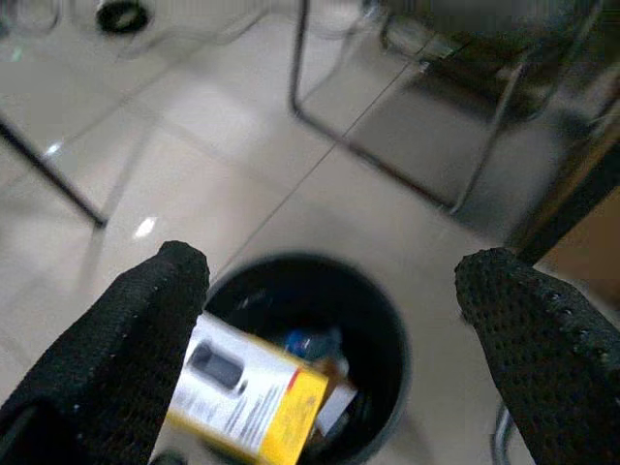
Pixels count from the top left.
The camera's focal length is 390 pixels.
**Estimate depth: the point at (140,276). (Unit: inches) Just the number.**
3.0

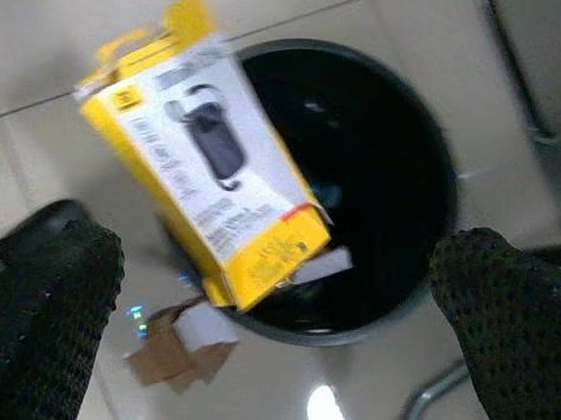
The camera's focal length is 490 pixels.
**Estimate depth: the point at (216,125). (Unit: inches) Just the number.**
14.0

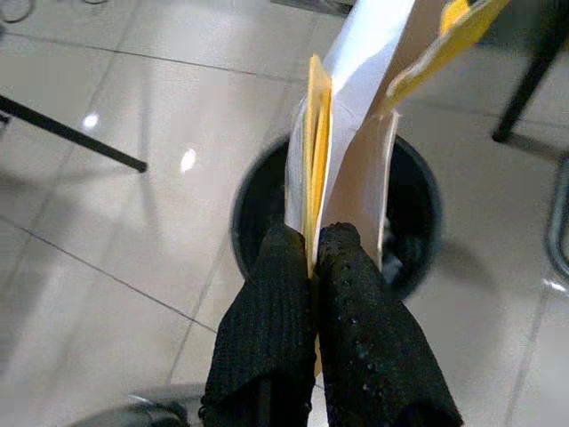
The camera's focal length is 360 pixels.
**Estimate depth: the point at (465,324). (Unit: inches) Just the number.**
22.7

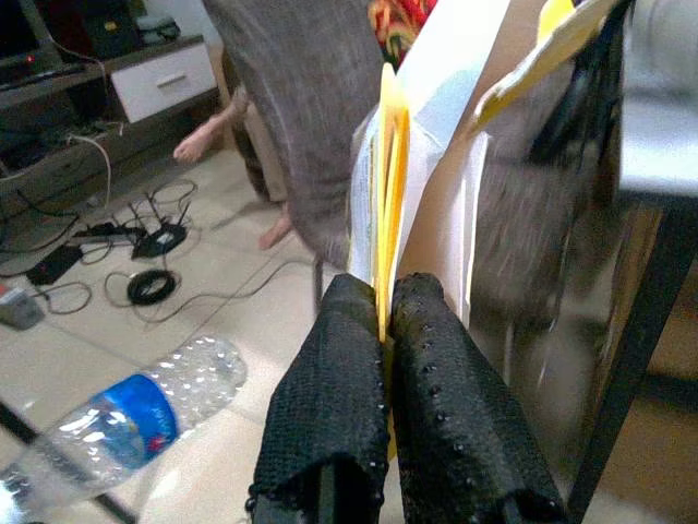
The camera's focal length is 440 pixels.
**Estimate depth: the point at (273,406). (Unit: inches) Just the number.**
2.5

